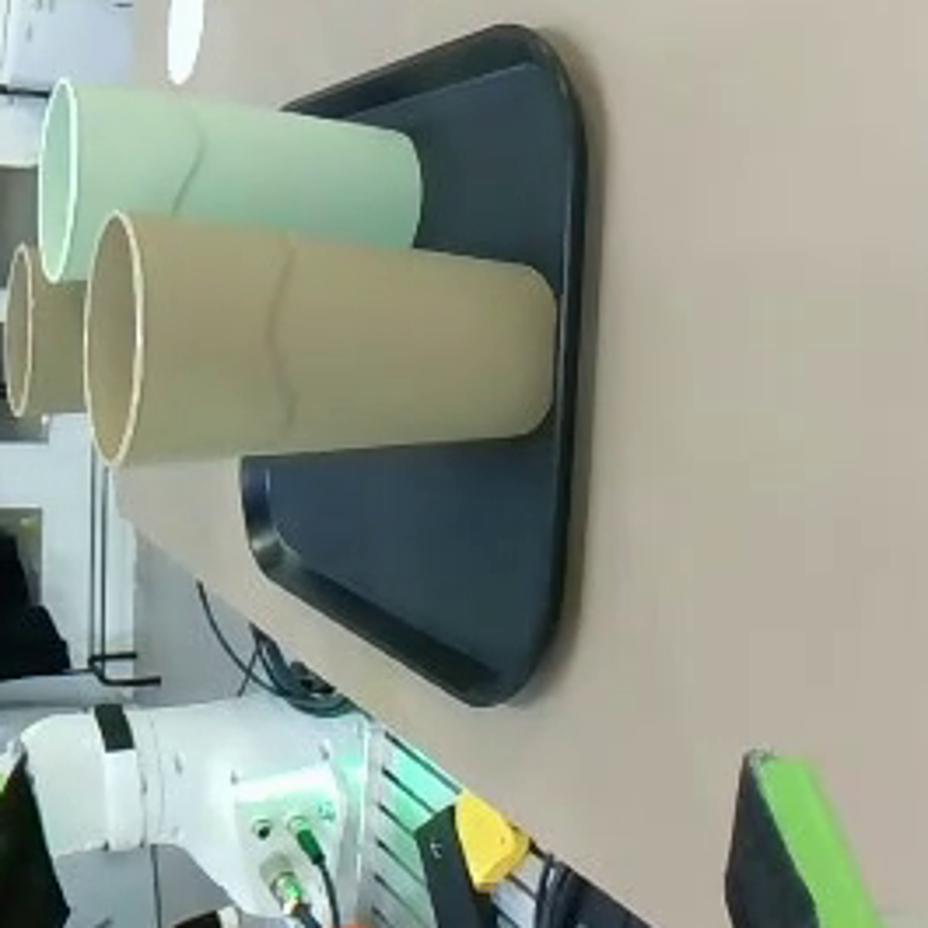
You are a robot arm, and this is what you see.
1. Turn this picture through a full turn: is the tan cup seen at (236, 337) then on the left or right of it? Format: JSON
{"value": "left"}
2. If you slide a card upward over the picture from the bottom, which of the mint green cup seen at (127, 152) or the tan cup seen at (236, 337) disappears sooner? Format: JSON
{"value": "the tan cup"}
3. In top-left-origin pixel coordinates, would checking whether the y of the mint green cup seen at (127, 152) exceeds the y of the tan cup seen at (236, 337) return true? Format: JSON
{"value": "no"}
